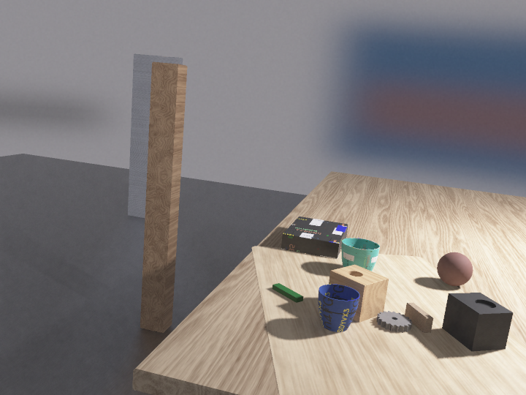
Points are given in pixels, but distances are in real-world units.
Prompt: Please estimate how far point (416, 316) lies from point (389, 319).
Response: around 4.5 centimetres

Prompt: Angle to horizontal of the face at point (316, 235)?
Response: around 0 degrees

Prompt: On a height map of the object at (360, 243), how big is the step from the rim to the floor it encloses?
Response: around 5.3 centimetres

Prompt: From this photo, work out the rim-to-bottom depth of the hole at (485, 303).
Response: around 0.6 centimetres

